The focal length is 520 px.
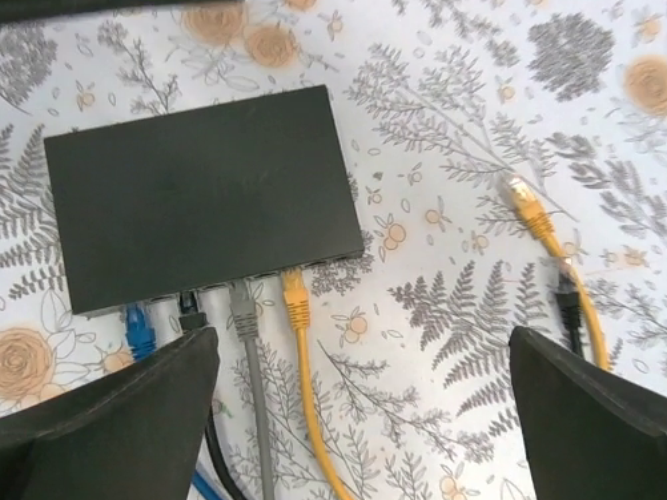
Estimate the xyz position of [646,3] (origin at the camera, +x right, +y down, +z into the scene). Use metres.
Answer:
(0.212, -0.168, 0.346)

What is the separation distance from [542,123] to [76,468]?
32.5 cm

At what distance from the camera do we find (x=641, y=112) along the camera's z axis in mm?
332

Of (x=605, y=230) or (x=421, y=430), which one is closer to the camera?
(x=421, y=430)

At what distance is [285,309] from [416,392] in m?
0.090

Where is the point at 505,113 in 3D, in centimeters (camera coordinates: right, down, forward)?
(10.9, -8.7, 33.0)

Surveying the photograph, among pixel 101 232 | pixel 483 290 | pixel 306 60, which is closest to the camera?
pixel 101 232

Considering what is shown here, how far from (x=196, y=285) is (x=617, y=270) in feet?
0.824

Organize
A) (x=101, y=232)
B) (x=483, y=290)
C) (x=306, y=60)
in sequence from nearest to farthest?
1. (x=101, y=232)
2. (x=483, y=290)
3. (x=306, y=60)

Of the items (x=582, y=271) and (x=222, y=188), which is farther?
(x=582, y=271)

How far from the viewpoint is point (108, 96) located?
0.328m

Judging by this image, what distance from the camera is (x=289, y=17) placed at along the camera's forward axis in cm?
33.9

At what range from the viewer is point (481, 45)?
0.338m

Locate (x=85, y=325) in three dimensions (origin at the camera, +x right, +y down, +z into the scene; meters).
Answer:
(-0.140, 0.043, 0.304)

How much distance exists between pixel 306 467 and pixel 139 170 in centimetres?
18.9

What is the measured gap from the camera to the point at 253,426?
29.6cm

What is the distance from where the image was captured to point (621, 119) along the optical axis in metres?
0.331

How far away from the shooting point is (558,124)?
0.329 metres

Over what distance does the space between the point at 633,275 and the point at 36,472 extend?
33.2 centimetres

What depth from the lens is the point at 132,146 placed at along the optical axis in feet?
0.970

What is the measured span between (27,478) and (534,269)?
11.59 inches

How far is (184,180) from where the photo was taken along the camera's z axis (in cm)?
29.3
